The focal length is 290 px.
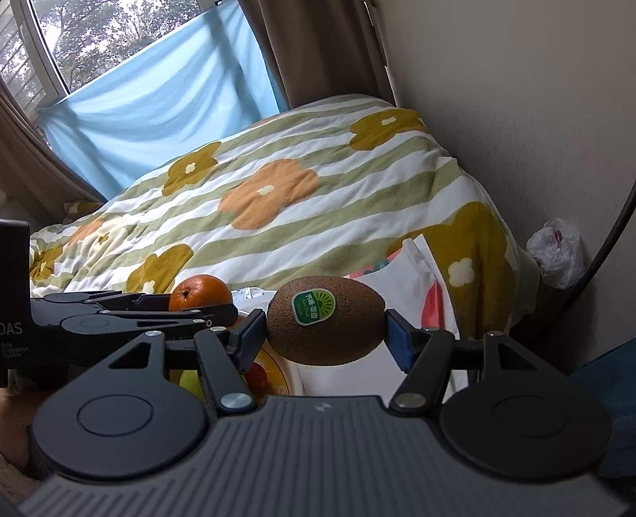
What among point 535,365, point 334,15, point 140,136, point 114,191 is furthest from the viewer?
point 114,191

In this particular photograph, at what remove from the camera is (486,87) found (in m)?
0.59

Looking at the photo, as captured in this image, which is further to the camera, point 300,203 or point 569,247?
point 300,203

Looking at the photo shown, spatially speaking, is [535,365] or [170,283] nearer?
[535,365]

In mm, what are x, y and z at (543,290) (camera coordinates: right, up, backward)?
(488, -101, -512)

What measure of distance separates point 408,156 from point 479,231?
26.6cm

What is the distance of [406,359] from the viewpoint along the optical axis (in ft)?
0.32

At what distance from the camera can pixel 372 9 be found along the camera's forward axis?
2.959ft

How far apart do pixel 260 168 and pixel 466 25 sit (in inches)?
28.39

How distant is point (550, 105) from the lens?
1.351ft

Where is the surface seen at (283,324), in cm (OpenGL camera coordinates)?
(-1.6, -3.4, -12.4)

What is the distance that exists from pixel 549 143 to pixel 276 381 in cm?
66.2

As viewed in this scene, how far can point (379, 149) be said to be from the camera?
0.74 meters

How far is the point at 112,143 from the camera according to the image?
4.053 feet

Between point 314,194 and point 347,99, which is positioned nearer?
point 314,194

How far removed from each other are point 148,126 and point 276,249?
1183 mm

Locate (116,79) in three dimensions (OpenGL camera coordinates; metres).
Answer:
(-1.017, 0.817, -1.033)

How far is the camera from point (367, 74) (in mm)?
1164

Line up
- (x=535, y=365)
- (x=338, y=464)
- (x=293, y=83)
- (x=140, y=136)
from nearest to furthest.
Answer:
1. (x=338, y=464)
2. (x=535, y=365)
3. (x=293, y=83)
4. (x=140, y=136)

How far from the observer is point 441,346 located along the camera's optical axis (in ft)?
0.27

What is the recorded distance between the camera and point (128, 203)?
104.2 cm

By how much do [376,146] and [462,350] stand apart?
0.75 meters

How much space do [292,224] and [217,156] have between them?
0.55 metres
